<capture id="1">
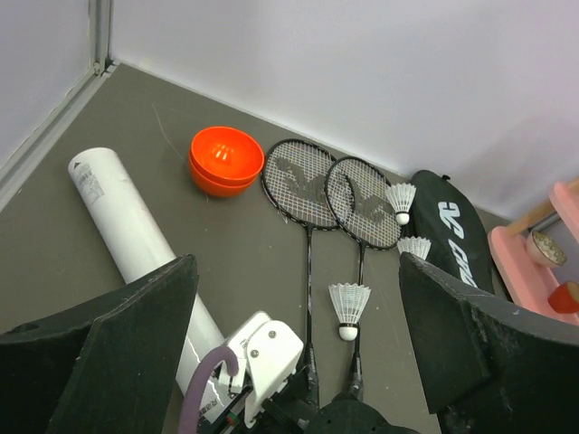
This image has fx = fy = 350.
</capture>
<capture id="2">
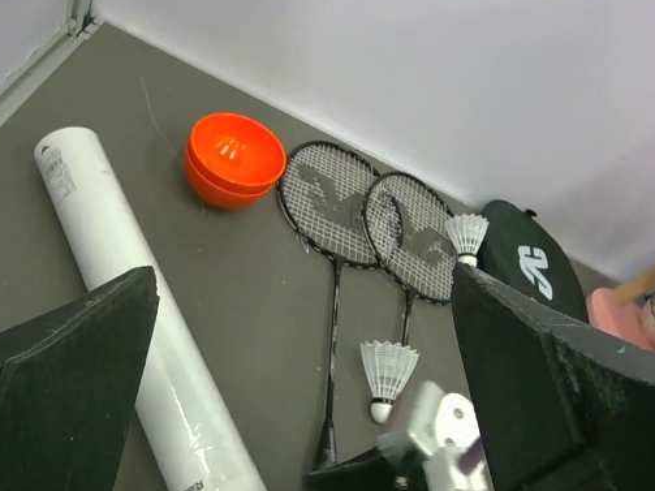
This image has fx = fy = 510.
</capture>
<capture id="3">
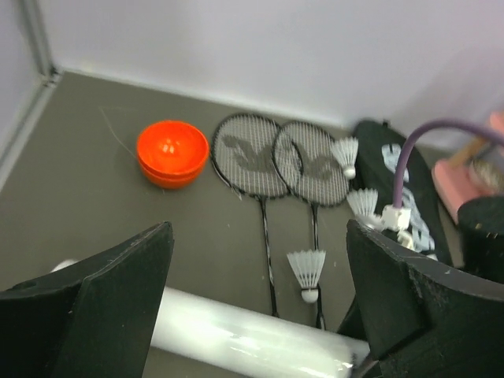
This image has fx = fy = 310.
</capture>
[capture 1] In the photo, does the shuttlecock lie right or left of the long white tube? right
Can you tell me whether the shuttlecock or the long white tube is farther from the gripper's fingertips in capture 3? shuttlecock
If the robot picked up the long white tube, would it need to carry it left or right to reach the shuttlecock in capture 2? right
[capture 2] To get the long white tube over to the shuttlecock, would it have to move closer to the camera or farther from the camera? farther
